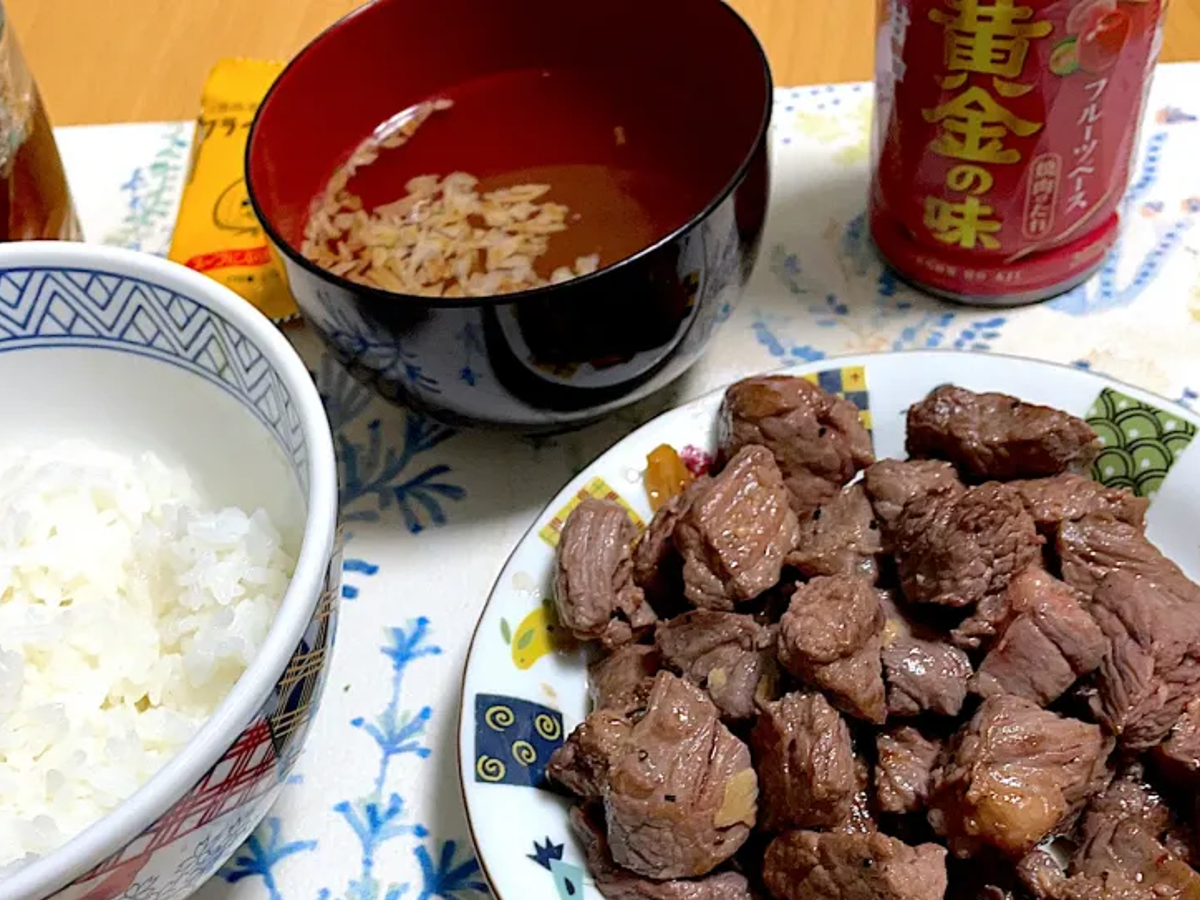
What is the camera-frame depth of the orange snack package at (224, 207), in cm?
37.6
